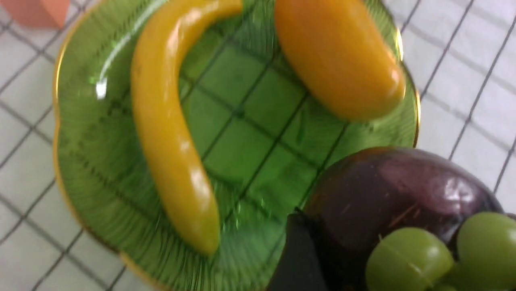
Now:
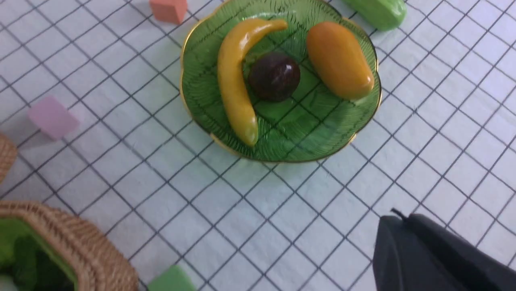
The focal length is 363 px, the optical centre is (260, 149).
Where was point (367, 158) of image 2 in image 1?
hidden
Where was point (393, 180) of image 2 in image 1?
hidden
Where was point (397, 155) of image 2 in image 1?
hidden
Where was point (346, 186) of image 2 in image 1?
hidden
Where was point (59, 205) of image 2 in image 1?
out of view
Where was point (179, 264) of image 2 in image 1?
out of view
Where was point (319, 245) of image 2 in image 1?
out of view
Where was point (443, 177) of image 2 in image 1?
out of view
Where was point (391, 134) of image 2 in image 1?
hidden
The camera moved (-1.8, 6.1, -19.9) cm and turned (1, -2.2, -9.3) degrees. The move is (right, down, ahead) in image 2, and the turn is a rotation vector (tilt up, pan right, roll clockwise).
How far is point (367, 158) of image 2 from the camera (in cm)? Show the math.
In image 1: hidden, so can't triangulate
Estimated depth ≈ 47.5 cm
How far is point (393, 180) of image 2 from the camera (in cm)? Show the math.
In image 1: hidden, so can't triangulate
Estimated depth ≈ 46.6 cm
